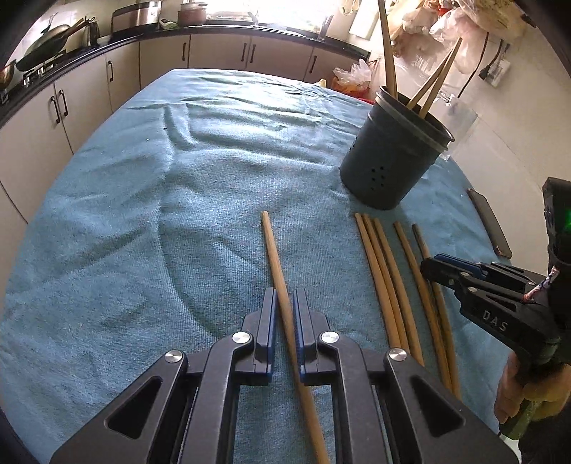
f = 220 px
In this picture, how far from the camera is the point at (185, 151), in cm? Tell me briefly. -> Looking through the camera, the point at (185, 151) is about 18.3 cm away.
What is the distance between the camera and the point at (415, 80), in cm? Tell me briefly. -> The range from the camera to the point at (415, 80) is 62.7 cm.
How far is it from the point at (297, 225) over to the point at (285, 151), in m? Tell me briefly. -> A string stretched from the point at (297, 225) to the point at (285, 151) would measure 0.097 m.
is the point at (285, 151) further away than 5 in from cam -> yep
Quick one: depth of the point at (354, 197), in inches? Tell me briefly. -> In camera coordinates, the point at (354, 197) has a depth of 8.0 in.
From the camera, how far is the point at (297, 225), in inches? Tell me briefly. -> From the lens, the point at (297, 225) is about 6.5 in away.
